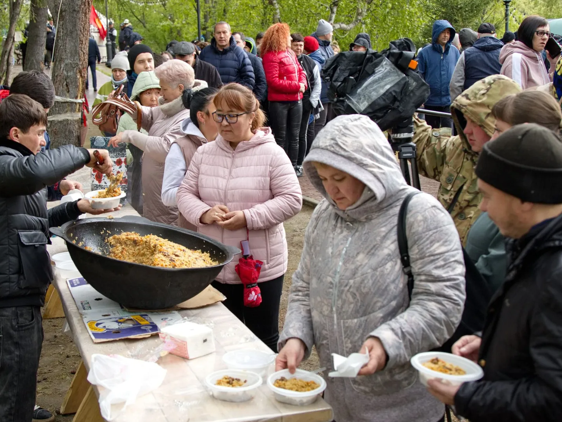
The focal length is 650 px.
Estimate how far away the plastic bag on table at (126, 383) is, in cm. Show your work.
Endpoints: (87, 378), (164, 378)
Actual size ~ 26.1 cm
Size in the image = 164 - 87 = 77 px
Distance = focal length * actual size / size in the image = 650 * 26.1 / 77 = 220.3 cm
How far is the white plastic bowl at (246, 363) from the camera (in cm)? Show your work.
Endpoints: (224, 354), (272, 365)
Actual size ~ 18.0 cm
Size in the image = sqrt((272 - 224)**2 + (365 - 354)**2) = 49 px
Distance = focal length * actual size / size in the image = 650 * 18.0 / 49 = 238.8 cm
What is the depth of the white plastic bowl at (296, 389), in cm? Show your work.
Endpoints: (266, 383), (326, 383)
Actual size ~ 19.2 cm
Size in the image = 326 - 266 = 60 px
Distance = focal length * actual size / size in the image = 650 * 19.2 / 60 = 208.0 cm
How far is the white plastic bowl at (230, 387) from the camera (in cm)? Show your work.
Endpoints: (204, 380), (261, 385)
Actual size ~ 18.5 cm
Size in the image = sqrt((261 - 204)**2 + (385 - 380)**2) = 57 px
Distance = focal length * actual size / size in the image = 650 * 18.5 / 57 = 211.0 cm
